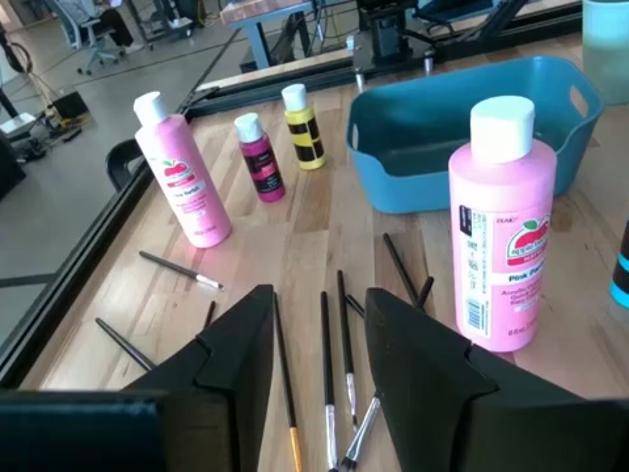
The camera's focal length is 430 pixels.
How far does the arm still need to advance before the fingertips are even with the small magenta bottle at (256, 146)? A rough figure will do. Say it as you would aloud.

Thirty-six centimetres.

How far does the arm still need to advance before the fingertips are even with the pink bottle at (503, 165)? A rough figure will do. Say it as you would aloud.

Eleven centimetres.

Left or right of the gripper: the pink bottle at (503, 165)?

Right.

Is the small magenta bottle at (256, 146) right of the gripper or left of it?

Left.

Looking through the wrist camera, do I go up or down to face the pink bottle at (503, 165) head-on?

Up.

